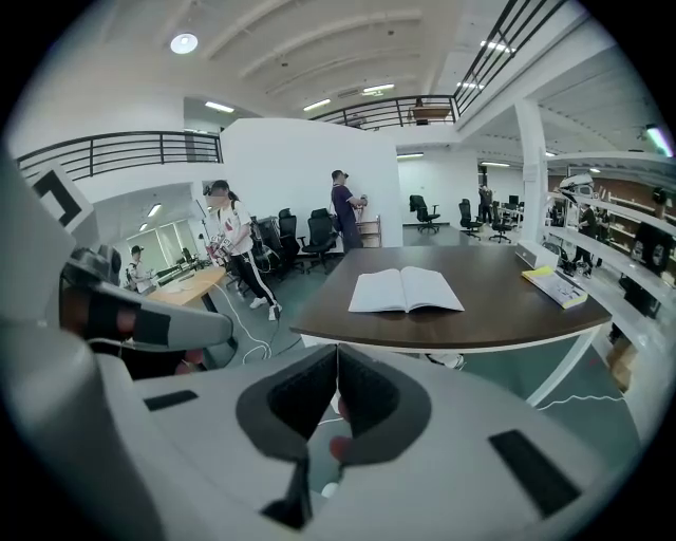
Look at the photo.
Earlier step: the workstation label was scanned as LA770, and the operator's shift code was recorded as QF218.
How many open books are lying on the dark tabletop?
One.

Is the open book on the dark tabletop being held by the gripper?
No, it is not.

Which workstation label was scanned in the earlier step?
LA770.

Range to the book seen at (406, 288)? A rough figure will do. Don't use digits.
fifty-four centimetres

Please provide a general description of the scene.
The photo shows a spacious indoor workspace with white walls, an upper level with black railings, and several people and office chairs in the background. In front of the gripper stands a table with a dark top, on which an open book with blank-looking pages and a yellow-edged item rest. White shelving runs along the right side.

